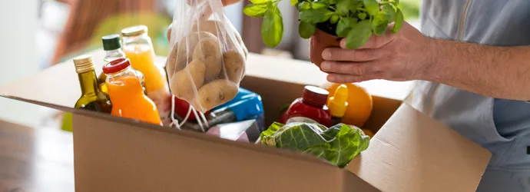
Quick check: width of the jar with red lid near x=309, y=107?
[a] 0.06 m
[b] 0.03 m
a
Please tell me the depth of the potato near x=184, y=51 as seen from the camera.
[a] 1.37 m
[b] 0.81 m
a
